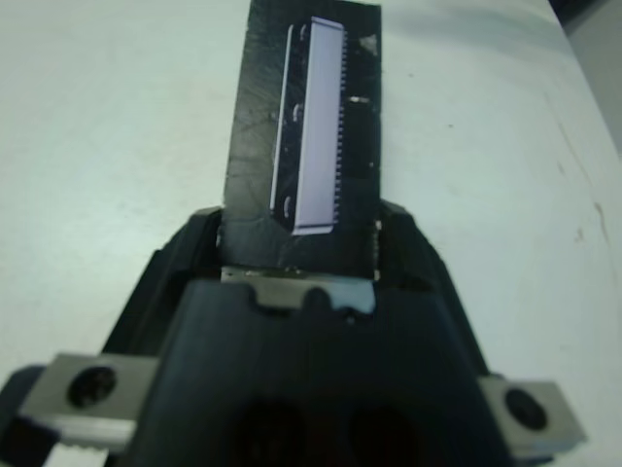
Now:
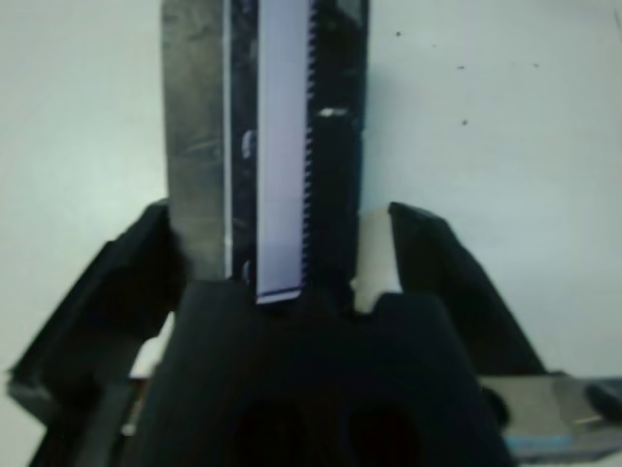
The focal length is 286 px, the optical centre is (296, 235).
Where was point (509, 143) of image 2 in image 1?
[480, 143]
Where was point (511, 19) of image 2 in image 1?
[478, 86]
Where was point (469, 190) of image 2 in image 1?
[455, 161]
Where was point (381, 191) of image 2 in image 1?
[397, 149]
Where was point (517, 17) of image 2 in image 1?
[482, 85]
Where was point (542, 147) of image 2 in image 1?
[502, 150]
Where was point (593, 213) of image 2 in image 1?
[542, 194]
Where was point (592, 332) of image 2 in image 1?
[555, 270]
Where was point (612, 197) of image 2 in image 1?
[555, 189]
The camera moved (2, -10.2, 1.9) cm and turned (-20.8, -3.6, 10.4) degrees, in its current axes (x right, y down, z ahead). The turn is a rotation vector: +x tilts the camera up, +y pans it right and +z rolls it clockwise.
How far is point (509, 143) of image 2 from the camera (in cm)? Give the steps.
Same point in image 1: (480, 143)
Lens distortion: small
Corrected for the turn = (480, 143) rotated by (20.8, 3.6, -10.4) degrees = (521, -51)
Parallax in y = -51 - 143 = -194 px
Pixels from centre = -51 - 235 = -286 px
Depth = (focal length × move down - pixels from centre × move ahead) / parallax = (286 × (-10.2) - (-286) × 1.9) / (-194) = (-2917.2 - (-543.4)) / (-194) = -2373.8 / (-194) = 12.2 cm
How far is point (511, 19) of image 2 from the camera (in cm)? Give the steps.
Same point in image 1: (478, 86)
Lens distortion: too large to triangulate
Estimated depth ≈ 12.7 cm
